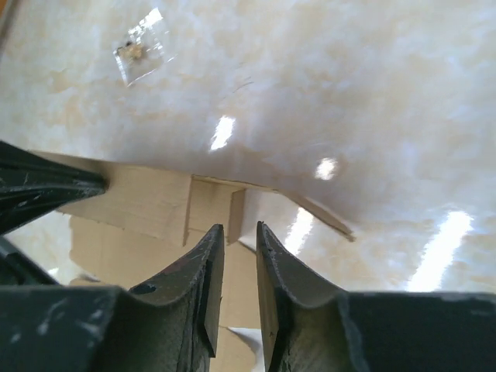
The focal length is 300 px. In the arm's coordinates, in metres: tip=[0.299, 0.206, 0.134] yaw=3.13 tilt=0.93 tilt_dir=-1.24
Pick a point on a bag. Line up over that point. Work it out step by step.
Bag: at (142, 54)
Spot straight below the gripper: (300, 210)
Offset right in the picture ~ -0.169 m
Offset up in the picture ~ 0.159 m
Picture right, in the arm's axes = (cos(yaw), sin(yaw)) = (cos(3.13), sin(3.13)) = (-1.000, 0.012)
Picture up, in the arm's axes = (-sin(yaw), cos(yaw)) = (-0.012, -1.000)
Move = offset right * picture right + offset up * picture up = -0.169 * (-1.000, 0.012) + 0.159 * (-0.012, -1.000) = (0.167, -0.161) m
New position = tip + move = (0.299, 0.206) + (0.167, -0.161) = (0.466, 0.045) m
Distance to move = sqrt(0.167**2 + (-0.161)**2) = 0.232 m
Lined up to begin with (within 0.02 m)? 0.232 >= 0.02, so no
